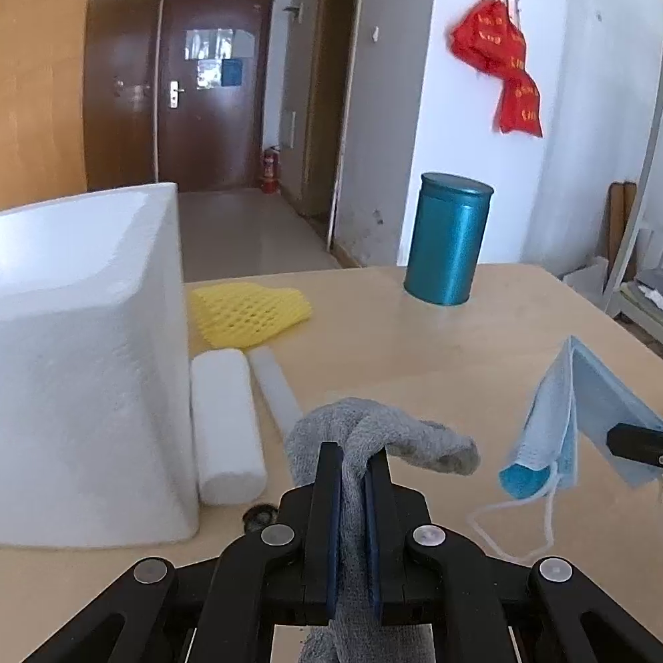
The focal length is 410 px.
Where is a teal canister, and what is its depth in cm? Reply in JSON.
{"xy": [453, 204], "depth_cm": 42.0}
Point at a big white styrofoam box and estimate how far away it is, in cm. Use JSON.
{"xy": [22, 367], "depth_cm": 11.7}
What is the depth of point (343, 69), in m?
2.381
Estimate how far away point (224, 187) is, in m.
3.734
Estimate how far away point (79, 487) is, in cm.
15.9
